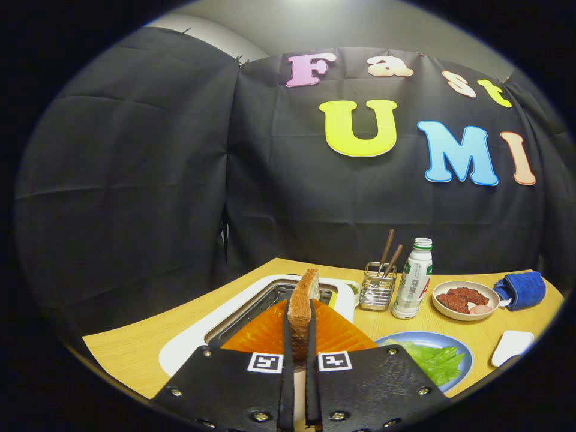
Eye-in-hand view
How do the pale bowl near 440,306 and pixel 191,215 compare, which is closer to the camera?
the pale bowl near 440,306
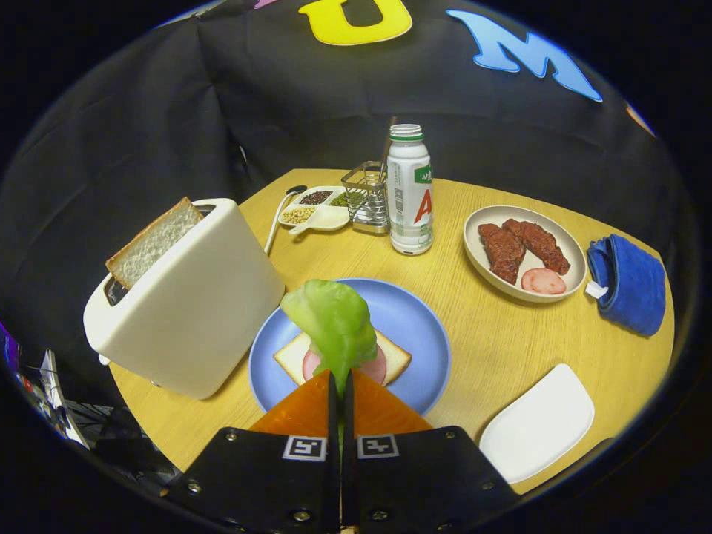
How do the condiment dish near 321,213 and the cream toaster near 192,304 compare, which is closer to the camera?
the cream toaster
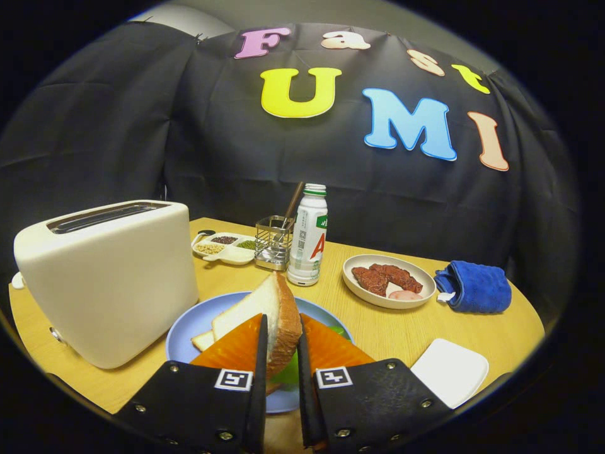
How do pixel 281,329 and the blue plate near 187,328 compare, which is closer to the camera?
pixel 281,329
